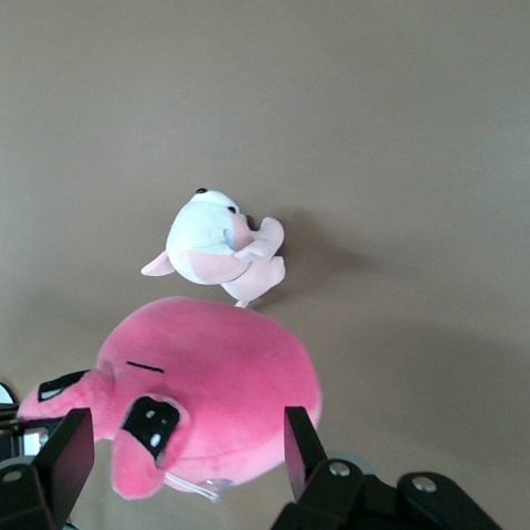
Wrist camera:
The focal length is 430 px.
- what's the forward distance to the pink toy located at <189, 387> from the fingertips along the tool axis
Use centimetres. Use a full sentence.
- Measured along the approach axis, the fingertips are short of the pink toy located at <189, 387> by 12.0 cm.
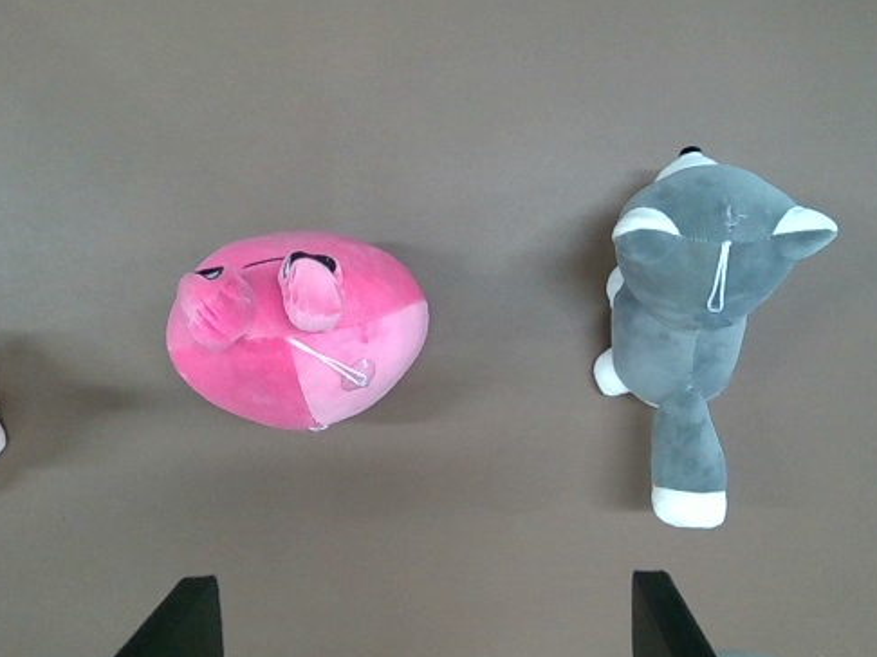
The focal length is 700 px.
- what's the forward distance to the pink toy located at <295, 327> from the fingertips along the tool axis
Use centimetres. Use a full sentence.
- Measured along the approach axis, the fingertips are short of the pink toy located at <295, 327> by 28.2 cm.
